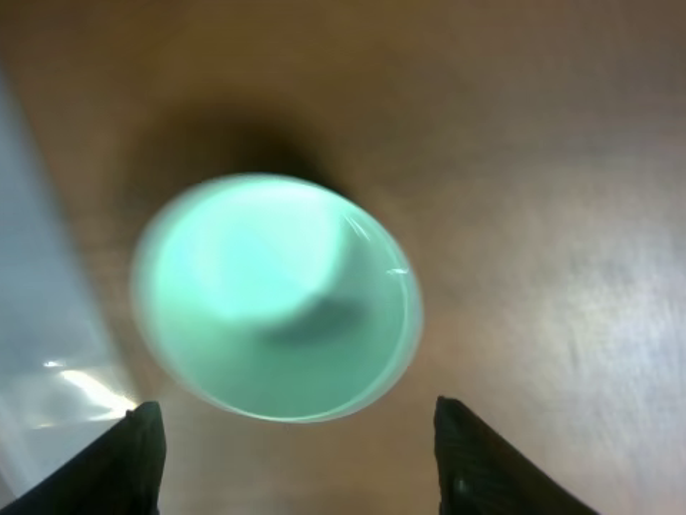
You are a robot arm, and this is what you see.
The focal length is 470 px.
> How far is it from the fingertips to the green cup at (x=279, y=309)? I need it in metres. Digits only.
0.158
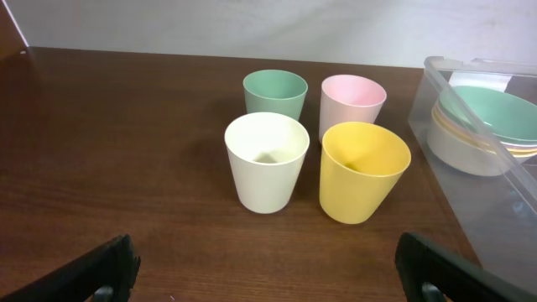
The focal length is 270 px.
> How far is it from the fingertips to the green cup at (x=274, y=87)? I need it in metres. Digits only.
0.297
